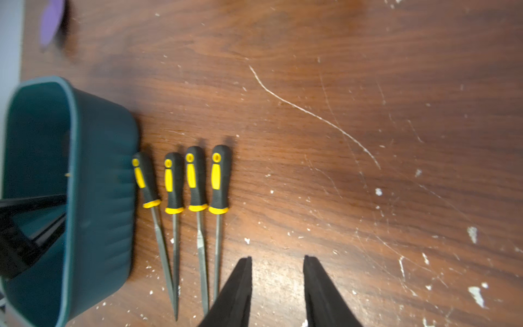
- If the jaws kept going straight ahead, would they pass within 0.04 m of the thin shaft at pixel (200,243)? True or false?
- False.
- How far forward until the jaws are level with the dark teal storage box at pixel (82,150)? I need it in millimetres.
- 98 mm more.
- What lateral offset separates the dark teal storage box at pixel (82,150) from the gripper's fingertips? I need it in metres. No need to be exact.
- That's 0.18 m left.
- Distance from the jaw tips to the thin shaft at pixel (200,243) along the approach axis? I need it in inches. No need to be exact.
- Approximately 3 in.
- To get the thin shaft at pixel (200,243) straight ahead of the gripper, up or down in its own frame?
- You'd move down.
